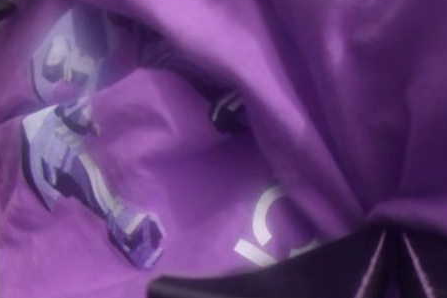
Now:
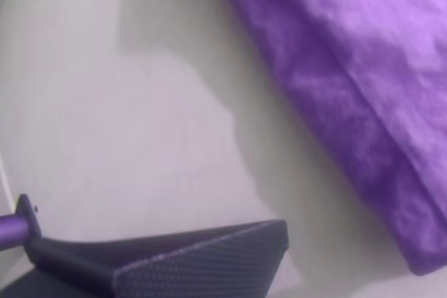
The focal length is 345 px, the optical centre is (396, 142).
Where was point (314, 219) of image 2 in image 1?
out of view
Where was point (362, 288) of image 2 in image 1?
out of view
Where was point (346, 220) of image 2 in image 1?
out of view
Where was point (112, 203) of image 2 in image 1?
out of view
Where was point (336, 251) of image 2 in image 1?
out of view
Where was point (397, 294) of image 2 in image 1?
out of view
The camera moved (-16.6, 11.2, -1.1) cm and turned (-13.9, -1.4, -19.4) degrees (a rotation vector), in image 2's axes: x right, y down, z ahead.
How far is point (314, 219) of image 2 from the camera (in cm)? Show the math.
Match in image 1: out of view, so can't triangulate
Depth by eye ≈ 14.4 cm
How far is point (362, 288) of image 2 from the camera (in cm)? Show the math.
Match in image 1: out of view, so can't triangulate
Depth by eye ≈ 14.4 cm
